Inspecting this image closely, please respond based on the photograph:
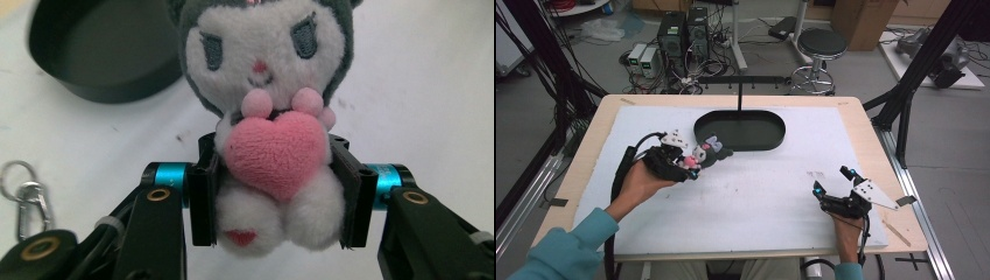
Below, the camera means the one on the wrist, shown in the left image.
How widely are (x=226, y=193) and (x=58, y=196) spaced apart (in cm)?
18.5

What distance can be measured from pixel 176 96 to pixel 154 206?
0.575 feet

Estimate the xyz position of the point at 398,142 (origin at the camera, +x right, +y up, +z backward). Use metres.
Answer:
(0.126, -0.003, -0.209)

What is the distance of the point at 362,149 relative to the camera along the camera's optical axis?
207 millimetres

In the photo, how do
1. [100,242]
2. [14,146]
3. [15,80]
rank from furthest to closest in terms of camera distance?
[15,80]
[14,146]
[100,242]

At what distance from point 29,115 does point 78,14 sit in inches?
4.50

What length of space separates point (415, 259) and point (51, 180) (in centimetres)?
24.3

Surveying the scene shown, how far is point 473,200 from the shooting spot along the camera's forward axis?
192mm

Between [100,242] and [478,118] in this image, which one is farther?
[478,118]

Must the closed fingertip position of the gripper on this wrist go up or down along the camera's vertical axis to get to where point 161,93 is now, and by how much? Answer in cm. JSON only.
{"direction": "up", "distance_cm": 4.9}

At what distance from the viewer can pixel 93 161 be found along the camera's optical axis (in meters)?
0.21

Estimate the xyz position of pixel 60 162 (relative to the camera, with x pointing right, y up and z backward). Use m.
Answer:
(-0.153, -0.019, -0.206)

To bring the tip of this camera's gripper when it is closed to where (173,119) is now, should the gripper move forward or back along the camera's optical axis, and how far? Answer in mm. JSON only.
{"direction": "forward", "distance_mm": 105}

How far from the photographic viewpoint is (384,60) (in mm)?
238

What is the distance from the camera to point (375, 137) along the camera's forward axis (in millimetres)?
211

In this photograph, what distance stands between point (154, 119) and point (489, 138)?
28.3cm

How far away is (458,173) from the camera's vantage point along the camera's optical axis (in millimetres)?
199

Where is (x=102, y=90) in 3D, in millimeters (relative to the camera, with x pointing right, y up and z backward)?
(-116, 40, -202)

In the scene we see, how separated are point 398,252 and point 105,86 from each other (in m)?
0.21

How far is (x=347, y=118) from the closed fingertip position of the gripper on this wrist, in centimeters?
13.1

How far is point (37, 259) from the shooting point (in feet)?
0.16

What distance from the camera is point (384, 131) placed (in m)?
0.21

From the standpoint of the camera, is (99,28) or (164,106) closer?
(164,106)

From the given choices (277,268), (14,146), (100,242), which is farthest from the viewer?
(14,146)

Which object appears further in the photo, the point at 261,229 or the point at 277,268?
the point at 277,268

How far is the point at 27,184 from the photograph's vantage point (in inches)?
7.86

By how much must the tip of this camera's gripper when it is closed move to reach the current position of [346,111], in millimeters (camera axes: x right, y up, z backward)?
(77, 32, -106)
